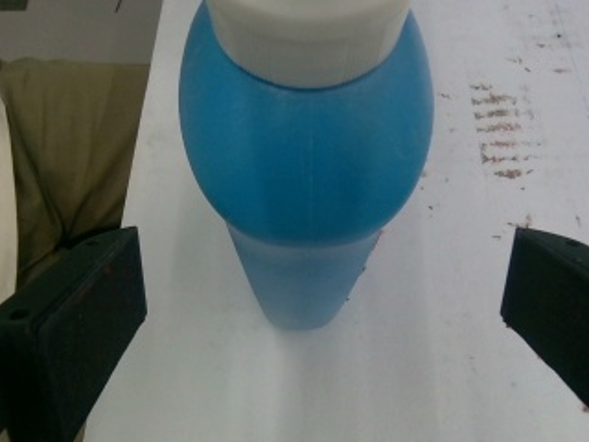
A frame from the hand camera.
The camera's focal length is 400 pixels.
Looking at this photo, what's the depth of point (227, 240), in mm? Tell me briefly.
It's roughly 235 millimetres from the lens.
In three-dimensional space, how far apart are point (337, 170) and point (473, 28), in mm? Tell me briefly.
~288 millimetres
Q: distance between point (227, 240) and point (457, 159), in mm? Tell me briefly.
roughly 152 millimetres
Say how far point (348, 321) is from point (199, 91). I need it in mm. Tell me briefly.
My estimate is 174 millimetres.
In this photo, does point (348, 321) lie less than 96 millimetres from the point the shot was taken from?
no
